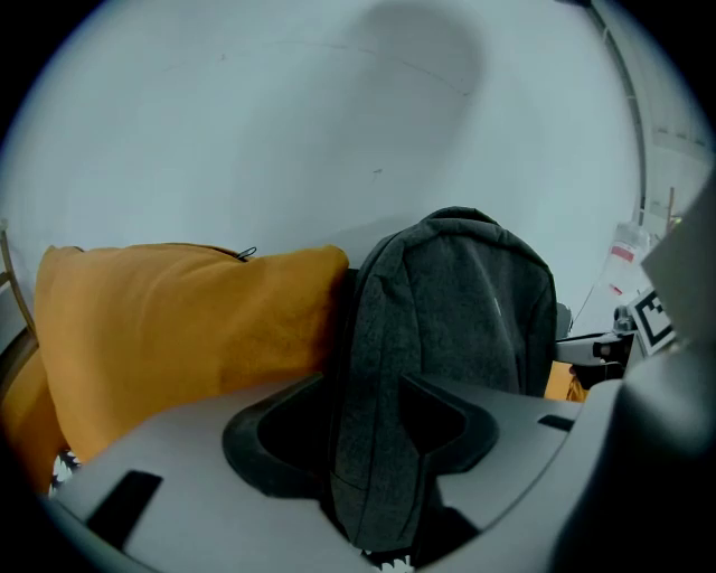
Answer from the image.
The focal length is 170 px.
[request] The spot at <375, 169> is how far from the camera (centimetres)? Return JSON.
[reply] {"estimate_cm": 21}
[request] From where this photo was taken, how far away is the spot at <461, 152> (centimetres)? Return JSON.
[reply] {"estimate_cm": 21}
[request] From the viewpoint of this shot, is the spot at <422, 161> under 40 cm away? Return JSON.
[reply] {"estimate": true}
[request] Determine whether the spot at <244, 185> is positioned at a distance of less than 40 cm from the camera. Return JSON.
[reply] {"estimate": true}
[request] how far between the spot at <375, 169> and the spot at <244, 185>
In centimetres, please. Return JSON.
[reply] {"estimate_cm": 19}
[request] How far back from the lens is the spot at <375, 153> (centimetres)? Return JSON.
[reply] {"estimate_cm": 20}
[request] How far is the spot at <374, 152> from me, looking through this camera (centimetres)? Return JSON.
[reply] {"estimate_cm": 20}
